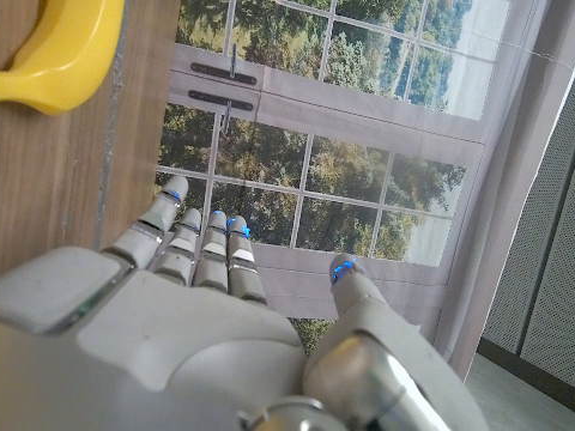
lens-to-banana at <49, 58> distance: 11.9 cm.
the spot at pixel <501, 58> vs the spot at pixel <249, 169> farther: The spot at pixel <501, 58>.
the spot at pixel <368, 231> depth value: 64.6 cm.
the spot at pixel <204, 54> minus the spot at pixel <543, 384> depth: -66.3 cm.
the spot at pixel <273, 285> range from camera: 59.3 cm.
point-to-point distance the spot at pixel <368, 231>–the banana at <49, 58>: 61.4 cm.
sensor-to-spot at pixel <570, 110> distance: 127.2 cm.
